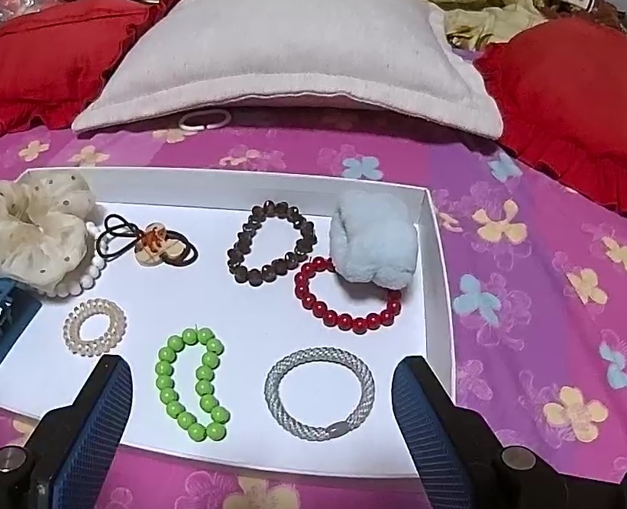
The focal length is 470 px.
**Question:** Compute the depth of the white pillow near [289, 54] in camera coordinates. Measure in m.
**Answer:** Somewhere near 0.407 m.

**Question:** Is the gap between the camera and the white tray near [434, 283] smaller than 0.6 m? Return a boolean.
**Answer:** true

